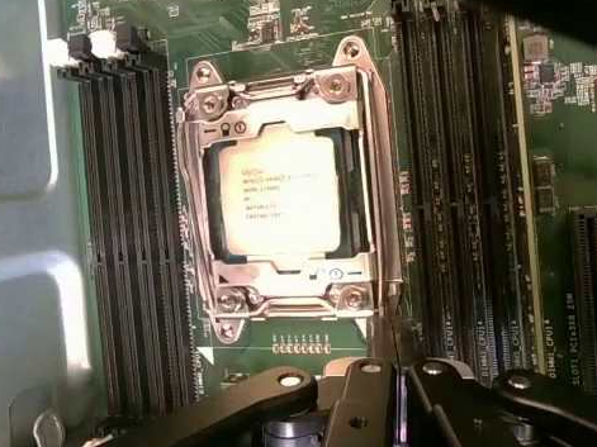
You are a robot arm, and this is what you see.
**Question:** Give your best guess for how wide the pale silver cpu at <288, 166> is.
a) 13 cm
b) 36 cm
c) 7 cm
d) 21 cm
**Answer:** c) 7 cm

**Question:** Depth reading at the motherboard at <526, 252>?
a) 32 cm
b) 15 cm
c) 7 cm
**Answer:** b) 15 cm

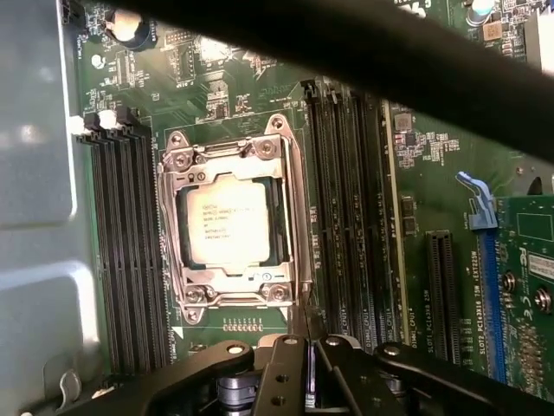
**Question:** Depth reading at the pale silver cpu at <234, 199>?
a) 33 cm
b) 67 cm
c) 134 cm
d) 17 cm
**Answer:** d) 17 cm

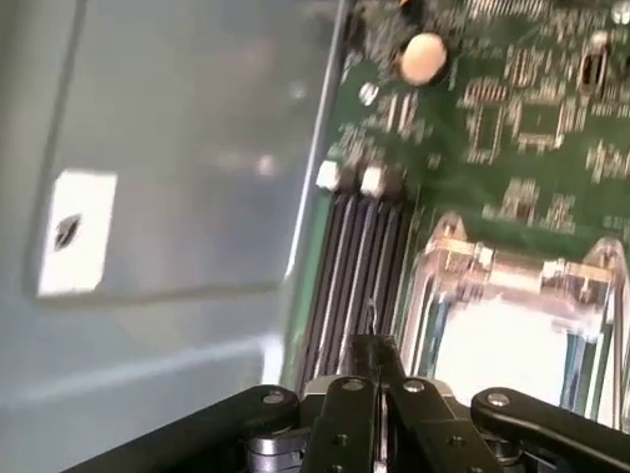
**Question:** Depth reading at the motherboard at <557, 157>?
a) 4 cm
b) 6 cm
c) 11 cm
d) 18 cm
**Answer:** d) 18 cm

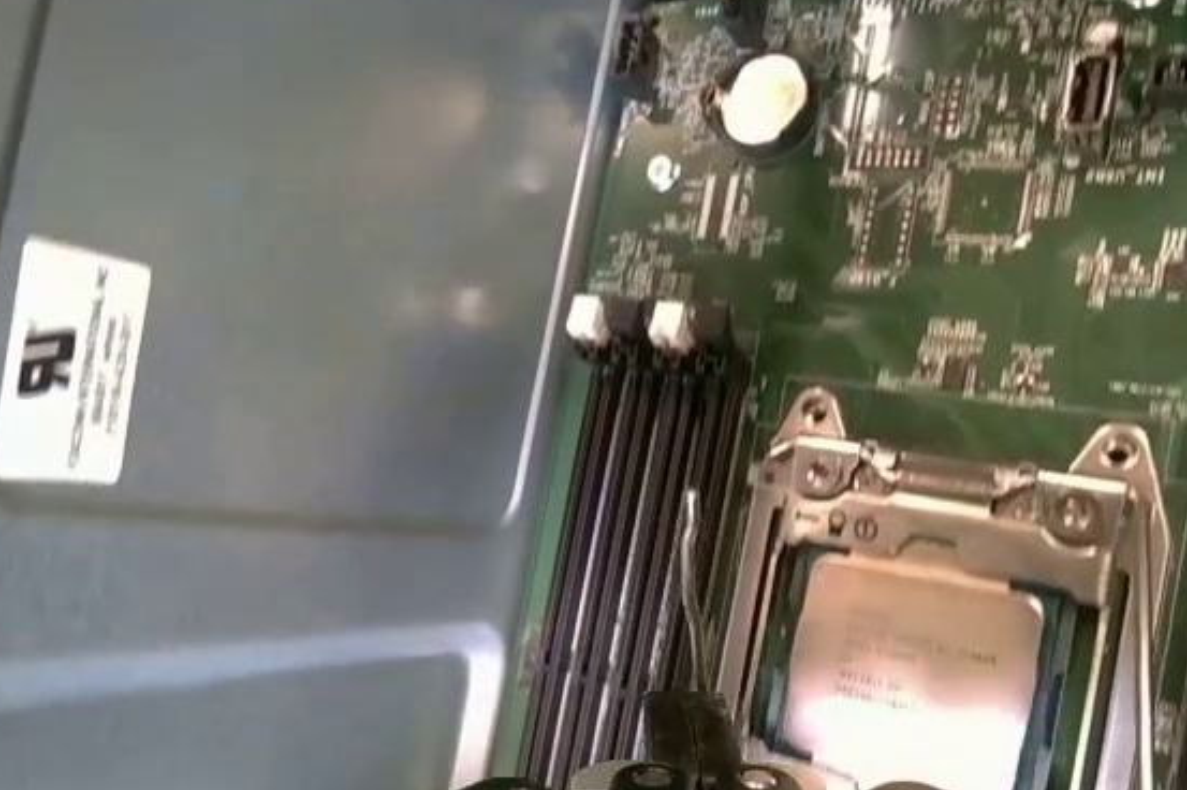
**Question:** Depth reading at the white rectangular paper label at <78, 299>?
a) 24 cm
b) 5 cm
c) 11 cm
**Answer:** c) 11 cm

